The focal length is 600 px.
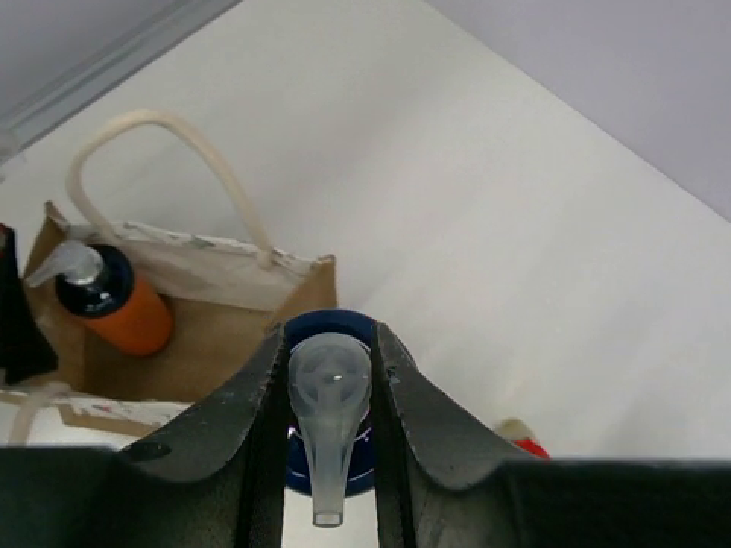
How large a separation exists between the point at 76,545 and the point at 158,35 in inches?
30.35

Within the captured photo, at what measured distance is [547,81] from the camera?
654mm

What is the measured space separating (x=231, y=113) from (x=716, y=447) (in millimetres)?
567

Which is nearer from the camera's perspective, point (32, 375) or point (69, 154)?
point (32, 375)

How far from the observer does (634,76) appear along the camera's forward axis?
0.57 metres

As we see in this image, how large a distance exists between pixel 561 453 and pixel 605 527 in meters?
0.53

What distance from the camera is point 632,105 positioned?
594mm

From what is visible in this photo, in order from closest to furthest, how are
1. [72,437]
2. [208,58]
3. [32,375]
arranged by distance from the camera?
[32,375] → [72,437] → [208,58]

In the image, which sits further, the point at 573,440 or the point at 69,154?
the point at 69,154

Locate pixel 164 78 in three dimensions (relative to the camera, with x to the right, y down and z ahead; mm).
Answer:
(-225, -220, 652)

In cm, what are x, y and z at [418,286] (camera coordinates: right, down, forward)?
(5.0, 1.1, 57.3)

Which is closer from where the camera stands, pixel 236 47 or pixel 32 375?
pixel 32 375

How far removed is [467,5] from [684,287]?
14.90 inches

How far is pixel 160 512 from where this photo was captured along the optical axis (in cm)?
3.2

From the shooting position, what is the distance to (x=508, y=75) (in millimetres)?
673

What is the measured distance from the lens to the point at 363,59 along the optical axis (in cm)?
67.3

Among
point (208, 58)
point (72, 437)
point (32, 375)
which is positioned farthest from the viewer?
point (208, 58)

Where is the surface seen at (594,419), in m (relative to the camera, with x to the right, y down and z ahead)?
(0.202, 0.128, 0.533)

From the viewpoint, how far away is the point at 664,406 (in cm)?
54.0

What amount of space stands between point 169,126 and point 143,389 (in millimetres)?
276

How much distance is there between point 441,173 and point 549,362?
21.7 cm

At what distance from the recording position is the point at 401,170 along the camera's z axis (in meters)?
0.62

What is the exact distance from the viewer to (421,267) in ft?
1.90
